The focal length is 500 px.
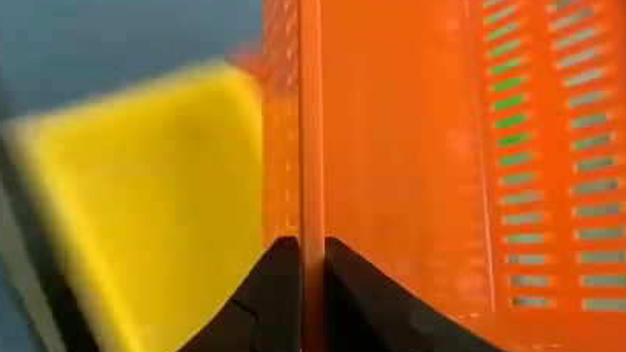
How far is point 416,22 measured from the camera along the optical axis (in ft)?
0.676

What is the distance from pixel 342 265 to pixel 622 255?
114 mm

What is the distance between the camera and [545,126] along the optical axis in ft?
0.613

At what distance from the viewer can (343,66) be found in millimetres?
189

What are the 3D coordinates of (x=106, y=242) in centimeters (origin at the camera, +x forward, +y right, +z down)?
(27.3, -11.7, 3.7)

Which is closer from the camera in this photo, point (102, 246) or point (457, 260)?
point (457, 260)

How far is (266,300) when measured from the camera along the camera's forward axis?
0.074m

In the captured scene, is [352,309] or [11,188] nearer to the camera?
[352,309]

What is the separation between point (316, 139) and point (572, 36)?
0.125 m

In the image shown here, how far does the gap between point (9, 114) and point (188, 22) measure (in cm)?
13.7

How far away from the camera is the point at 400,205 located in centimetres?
18.5

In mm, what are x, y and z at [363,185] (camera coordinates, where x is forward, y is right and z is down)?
(181, 17, 3)

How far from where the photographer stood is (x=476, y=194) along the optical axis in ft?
0.652

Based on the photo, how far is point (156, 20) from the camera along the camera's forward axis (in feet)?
1.099

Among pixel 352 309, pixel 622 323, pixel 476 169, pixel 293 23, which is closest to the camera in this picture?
pixel 352 309

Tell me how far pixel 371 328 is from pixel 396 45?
15.2 cm

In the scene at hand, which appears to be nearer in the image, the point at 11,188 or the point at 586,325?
the point at 586,325

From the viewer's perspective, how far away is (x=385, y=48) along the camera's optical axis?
0.649 feet

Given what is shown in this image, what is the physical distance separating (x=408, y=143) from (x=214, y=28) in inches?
8.65

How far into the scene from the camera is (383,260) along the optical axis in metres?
0.178

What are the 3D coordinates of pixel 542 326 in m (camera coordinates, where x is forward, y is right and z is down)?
(0.177, 0.078, 0.052)

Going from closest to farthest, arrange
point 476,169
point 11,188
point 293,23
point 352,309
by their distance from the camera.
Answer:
1. point 352,309
2. point 293,23
3. point 476,169
4. point 11,188

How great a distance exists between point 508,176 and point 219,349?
0.162 m
